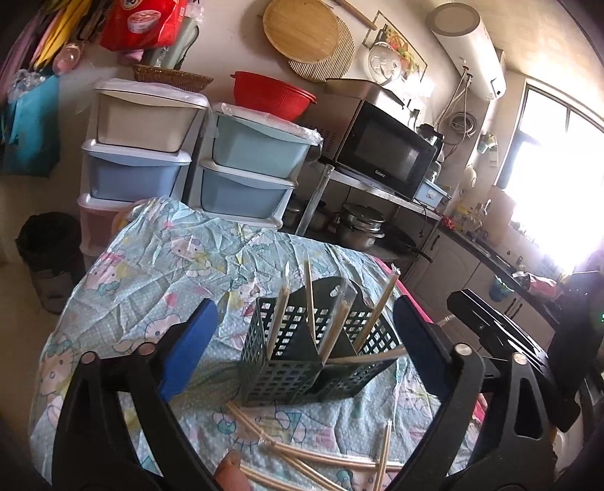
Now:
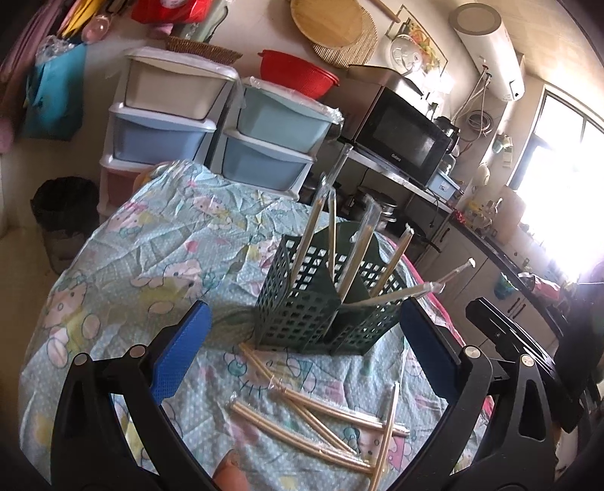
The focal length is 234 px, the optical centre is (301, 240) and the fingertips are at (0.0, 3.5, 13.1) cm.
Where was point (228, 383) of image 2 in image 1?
[220, 441]
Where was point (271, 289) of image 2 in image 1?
[254, 346]
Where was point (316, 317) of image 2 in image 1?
[299, 377]
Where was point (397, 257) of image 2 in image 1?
[383, 302]
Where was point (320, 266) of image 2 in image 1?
[300, 322]
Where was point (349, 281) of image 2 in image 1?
[331, 342]
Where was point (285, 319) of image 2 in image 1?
[267, 382]
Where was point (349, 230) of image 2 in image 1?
[328, 284]
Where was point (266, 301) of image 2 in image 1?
[250, 357]
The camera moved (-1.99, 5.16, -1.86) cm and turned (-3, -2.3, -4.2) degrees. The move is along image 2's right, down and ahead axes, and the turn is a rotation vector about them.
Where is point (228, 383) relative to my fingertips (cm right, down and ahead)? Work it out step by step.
In image 1: (220, 441)
Lens distortion: too large to triangulate
Estimated depth ≈ 20.2 cm
Right of the camera ≈ -7.5 cm
Down from the camera ≈ 14.8 cm
From the fingertips = (right, down, depth) − fingertips = (-7.5, 14.8, 20.2) − (0.0, 3.5, 13.1) = (-7.5, 11.3, 7.1) cm
Would the fingertips close on that exact spot? no
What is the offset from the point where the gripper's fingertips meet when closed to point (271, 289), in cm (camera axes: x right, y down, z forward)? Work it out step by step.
In image 1: (254, 346)
Lens distortion: too large to triangulate
Estimated depth ≈ 25.5 cm
Right of the camera ≈ -3.3 cm
Down from the camera ≈ 5.5 cm
From the fingertips = (right, down, depth) − fingertips = (-3.3, 5.5, 25.5) − (0.0, 3.5, 13.1) = (-3.3, 2.0, 12.4) cm
Would the fingertips close on that exact spot? no
